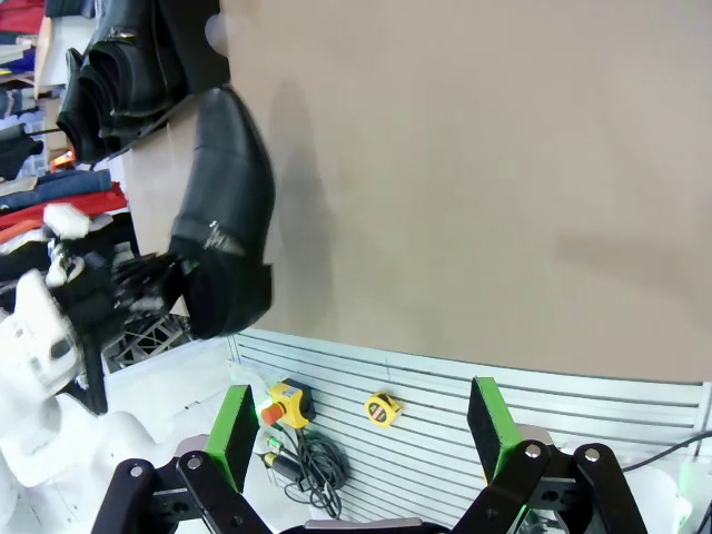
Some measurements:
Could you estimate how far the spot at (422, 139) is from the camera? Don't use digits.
fourteen inches
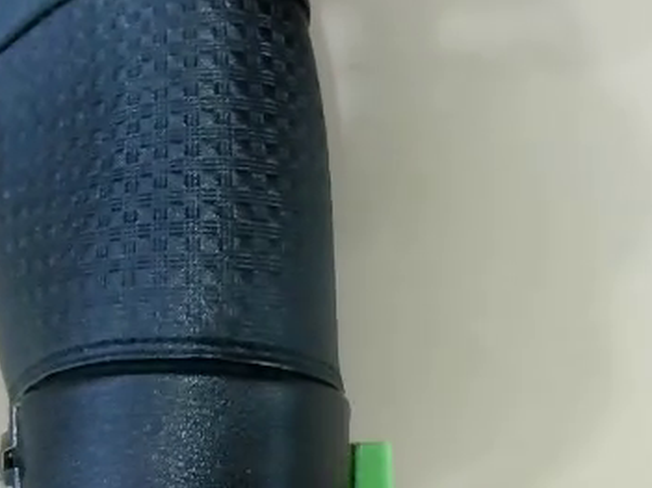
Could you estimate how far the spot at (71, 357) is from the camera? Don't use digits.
four inches
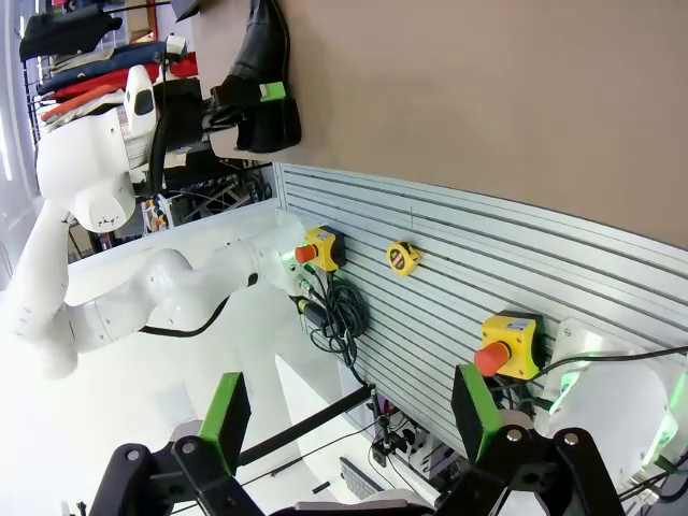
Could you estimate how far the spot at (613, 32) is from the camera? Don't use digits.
eight inches
